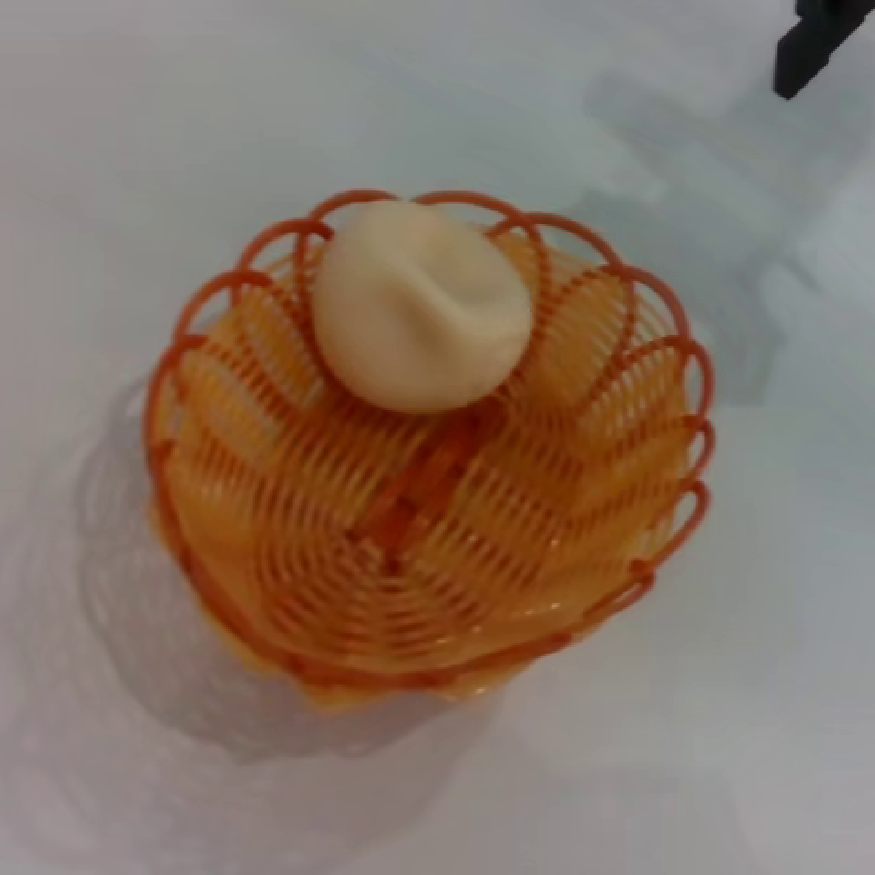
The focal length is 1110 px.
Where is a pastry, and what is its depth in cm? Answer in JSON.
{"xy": [422, 303], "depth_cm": 27.8}
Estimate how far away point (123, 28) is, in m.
0.40
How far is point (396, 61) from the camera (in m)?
0.43
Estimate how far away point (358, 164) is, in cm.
38.9
